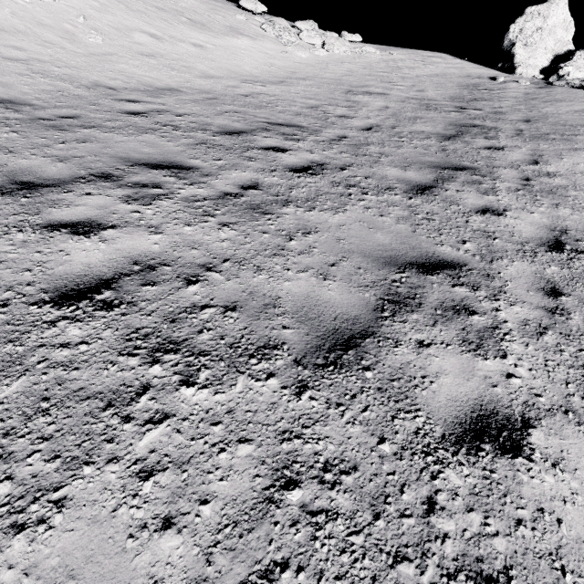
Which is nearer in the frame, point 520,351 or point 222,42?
point 520,351

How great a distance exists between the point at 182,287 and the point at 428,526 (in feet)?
7.91

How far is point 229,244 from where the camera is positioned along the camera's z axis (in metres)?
3.29

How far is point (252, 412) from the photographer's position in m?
1.87

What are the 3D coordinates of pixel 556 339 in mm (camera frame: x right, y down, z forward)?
(2465, 447, 2725)

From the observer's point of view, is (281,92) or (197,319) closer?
(197,319)

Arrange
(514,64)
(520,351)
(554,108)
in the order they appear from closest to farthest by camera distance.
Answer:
(520,351)
(554,108)
(514,64)

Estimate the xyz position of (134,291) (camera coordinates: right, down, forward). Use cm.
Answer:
(-138, 0, 256)

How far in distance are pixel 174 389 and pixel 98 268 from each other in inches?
60.4

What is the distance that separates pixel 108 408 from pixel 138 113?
6954mm

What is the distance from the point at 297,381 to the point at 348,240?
2.14m

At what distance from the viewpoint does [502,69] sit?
14.9 m

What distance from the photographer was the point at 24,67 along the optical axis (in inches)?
283

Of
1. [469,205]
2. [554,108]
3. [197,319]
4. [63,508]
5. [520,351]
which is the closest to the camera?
[63,508]

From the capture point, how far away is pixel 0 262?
2559 mm

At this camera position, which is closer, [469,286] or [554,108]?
[469,286]

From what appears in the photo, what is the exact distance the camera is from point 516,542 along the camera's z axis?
1.53 metres

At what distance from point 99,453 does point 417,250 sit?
3.62 meters

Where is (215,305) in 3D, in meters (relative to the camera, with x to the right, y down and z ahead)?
(-0.66, 0.12, 2.54)

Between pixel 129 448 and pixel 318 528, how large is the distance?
3.63 ft

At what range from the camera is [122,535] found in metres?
1.37

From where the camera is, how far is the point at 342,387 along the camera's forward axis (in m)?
2.08

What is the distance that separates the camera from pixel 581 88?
12617mm
